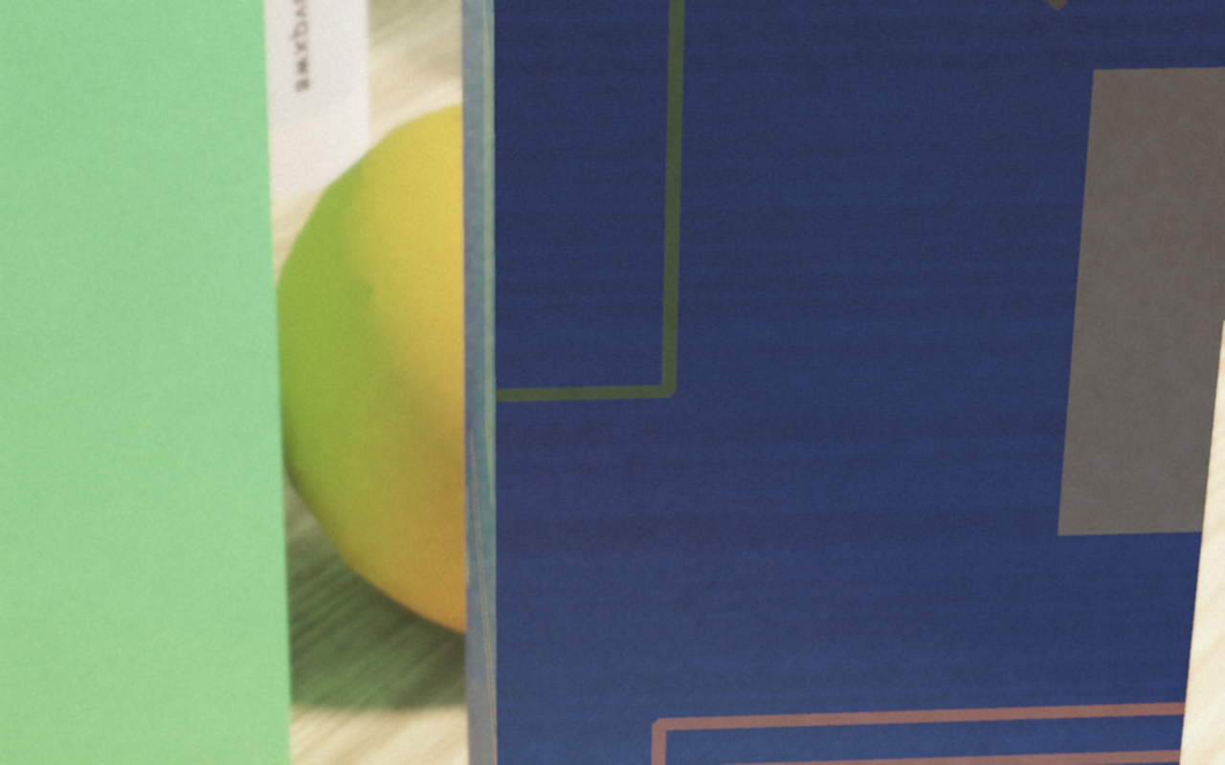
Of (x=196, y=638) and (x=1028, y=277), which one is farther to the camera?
(x=196, y=638)

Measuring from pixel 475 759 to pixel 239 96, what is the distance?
0.356ft

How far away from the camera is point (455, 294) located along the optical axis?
1.641 feet

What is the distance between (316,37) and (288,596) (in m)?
0.15

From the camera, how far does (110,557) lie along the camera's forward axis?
0.48m

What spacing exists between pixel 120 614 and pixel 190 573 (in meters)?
0.01

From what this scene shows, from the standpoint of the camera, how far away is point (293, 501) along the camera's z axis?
580mm

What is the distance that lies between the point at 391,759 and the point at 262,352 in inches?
2.82

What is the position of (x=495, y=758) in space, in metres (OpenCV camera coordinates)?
(-0.010, 0.034, 0.328)

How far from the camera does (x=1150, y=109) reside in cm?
30.0

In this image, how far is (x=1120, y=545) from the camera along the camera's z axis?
1.047 feet

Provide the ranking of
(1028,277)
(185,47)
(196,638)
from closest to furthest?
(1028,277) < (185,47) < (196,638)

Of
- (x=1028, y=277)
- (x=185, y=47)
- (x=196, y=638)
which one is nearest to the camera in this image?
(x=1028, y=277)

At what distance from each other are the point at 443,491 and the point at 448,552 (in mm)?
10

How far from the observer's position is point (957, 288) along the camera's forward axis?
12.06 inches

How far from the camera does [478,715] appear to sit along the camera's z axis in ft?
1.21

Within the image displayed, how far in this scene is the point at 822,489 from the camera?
1.031 ft

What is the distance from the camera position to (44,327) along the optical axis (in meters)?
0.46

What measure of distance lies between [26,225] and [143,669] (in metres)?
0.07

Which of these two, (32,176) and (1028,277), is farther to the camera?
(32,176)

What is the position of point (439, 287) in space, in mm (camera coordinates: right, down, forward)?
(-23, -13, 501)

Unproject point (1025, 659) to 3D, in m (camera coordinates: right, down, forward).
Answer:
(0.036, 0.024, 0.324)
